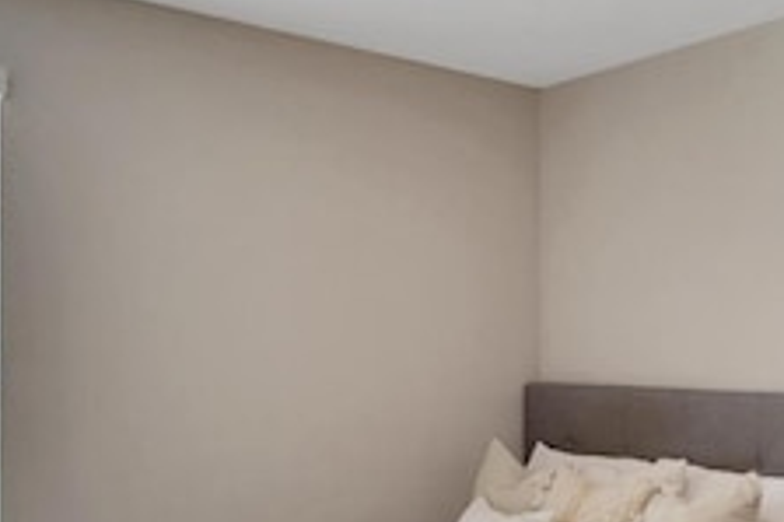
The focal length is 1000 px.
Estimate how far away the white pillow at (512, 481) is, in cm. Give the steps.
Opposite edges: (478, 468), (546, 492)
True span ≈ 24.7 cm
Span in the image = sqrt((546 - 478)^2 + (492 - 468)^2) = 72 px
Depth = focal length * true span / span in the image = 1000 * 24.7 / 72 = 343.1 cm
